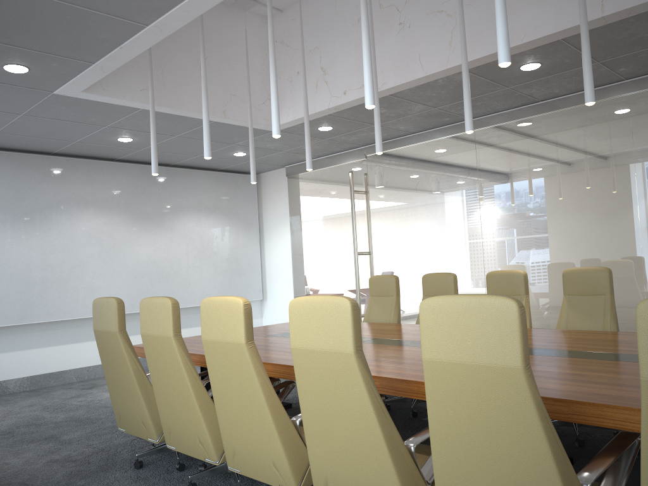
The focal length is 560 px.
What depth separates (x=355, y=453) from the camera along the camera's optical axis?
2.72 meters

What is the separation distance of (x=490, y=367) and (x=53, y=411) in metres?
6.24

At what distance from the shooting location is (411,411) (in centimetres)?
583

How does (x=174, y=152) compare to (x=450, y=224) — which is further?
(x=174, y=152)

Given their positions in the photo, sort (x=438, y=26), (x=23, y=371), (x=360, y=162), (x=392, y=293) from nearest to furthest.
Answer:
(x=438, y=26)
(x=392, y=293)
(x=23, y=371)
(x=360, y=162)

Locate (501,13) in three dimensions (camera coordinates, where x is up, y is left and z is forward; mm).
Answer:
(1299, -1005, 3179)

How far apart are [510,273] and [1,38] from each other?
5010 millimetres

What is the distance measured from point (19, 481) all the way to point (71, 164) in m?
5.46

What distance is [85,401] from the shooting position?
7.19m

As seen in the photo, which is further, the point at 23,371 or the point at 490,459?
the point at 23,371

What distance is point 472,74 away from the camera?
597cm

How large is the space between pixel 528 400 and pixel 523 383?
0.21 feet

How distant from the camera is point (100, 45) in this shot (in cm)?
471

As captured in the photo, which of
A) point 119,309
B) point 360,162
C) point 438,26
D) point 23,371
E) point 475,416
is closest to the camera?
point 475,416

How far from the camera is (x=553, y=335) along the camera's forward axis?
449 cm

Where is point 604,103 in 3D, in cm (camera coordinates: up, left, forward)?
(167, -335, 671)

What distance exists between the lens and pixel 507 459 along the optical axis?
6.99 ft

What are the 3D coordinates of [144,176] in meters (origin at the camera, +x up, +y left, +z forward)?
(1.13, 3.04, 9.49)

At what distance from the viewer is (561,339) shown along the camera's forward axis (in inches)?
167

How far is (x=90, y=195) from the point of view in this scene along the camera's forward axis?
8.82 meters

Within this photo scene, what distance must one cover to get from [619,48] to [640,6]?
3.32 feet

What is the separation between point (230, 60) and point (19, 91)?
2.55 metres

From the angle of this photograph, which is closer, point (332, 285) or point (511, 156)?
point (511, 156)
